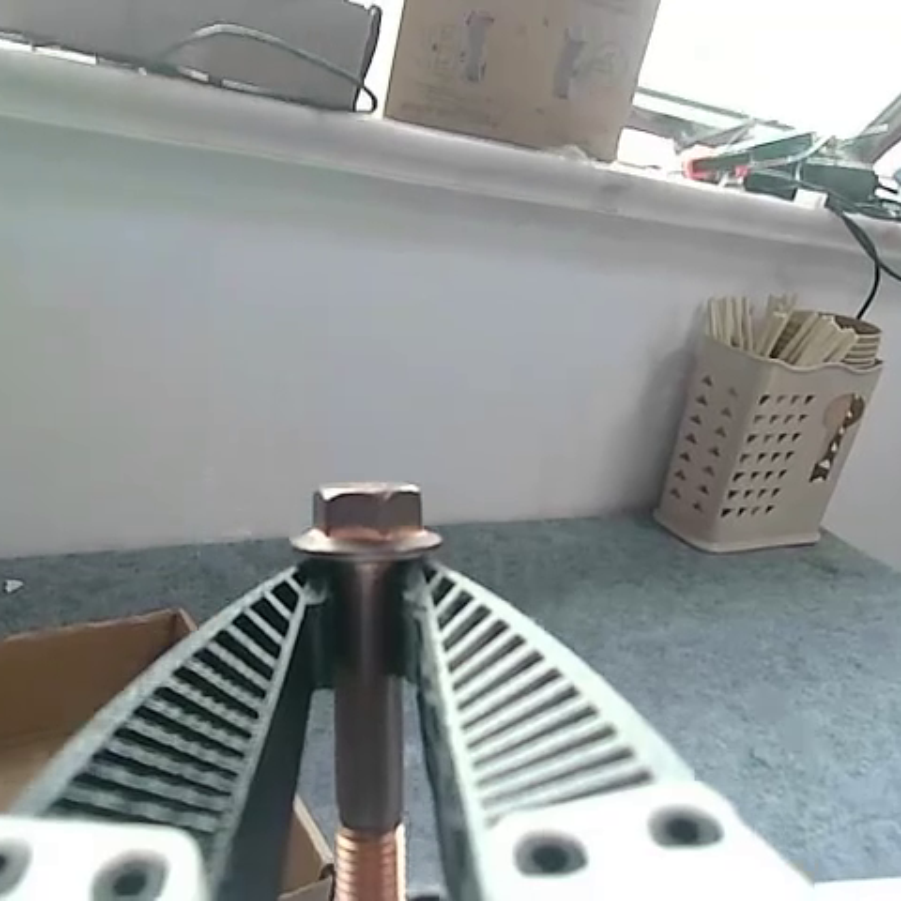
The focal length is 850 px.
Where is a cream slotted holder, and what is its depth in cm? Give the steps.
Position in the image: (766, 442)
Opposite edges: (738, 549), (789, 364)
Size in pixels = √((789 − 738)² + (549 − 364)²) = 192 px
Real size ≈ 15.5 cm
Distance = focal length × real size / size in pixels = 850 × 15.5 / 192 = 68.6 cm
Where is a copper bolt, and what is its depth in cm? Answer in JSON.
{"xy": [366, 695], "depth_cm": 11.2}
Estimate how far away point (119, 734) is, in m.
0.089
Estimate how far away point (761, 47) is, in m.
0.788
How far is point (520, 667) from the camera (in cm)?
9.6
